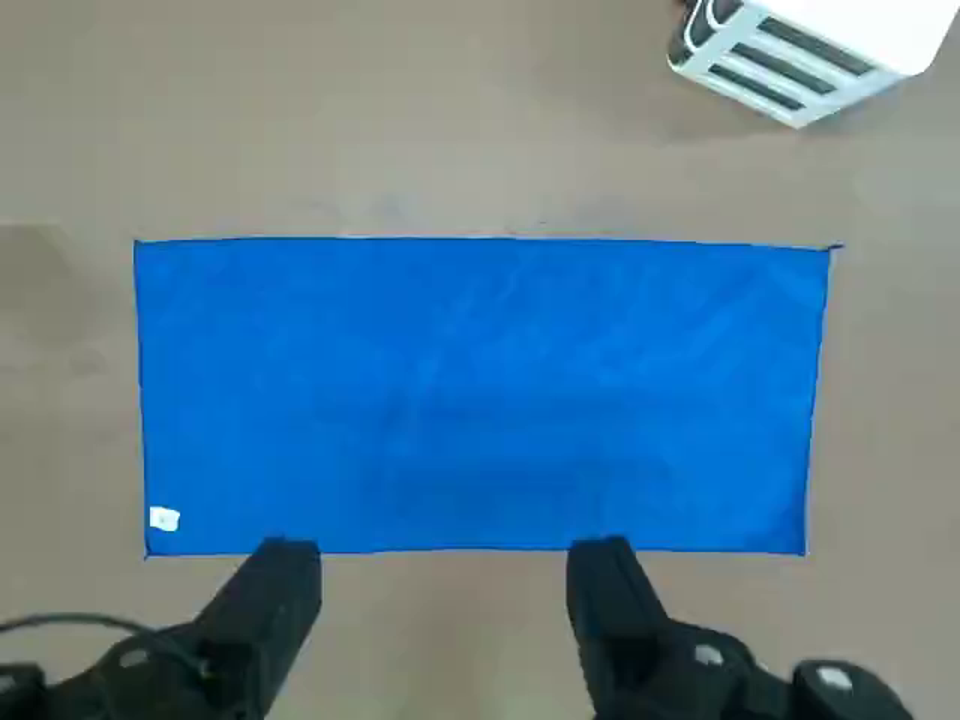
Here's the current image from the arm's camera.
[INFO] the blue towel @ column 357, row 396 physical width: 33.7 cm
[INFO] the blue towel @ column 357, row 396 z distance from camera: 62.1 cm
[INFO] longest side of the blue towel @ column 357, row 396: 73.1 cm
